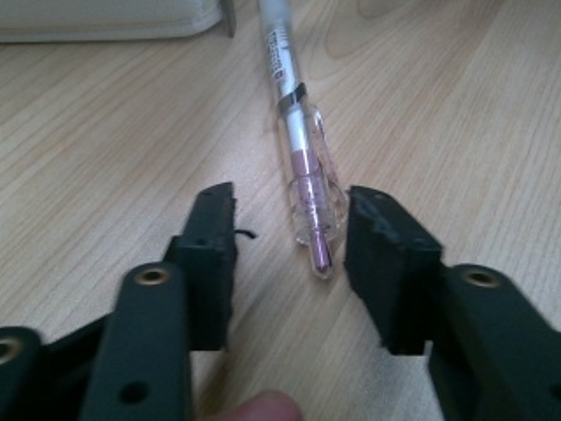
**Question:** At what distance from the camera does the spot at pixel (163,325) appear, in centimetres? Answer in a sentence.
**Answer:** The range from the camera to the spot at pixel (163,325) is 5.7 centimetres.

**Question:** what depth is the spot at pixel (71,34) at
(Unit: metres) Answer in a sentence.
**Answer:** The spot at pixel (71,34) has a depth from the camera of 0.141 metres.

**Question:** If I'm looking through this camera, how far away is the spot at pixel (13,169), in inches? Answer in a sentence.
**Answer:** The range from the camera to the spot at pixel (13,169) is 4.5 inches.

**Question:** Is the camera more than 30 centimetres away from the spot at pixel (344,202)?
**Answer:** no

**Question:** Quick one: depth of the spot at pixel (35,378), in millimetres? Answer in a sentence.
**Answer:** Measured from the camera, the spot at pixel (35,378) is 53 millimetres away.

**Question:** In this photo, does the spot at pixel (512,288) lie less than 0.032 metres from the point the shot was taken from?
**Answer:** no

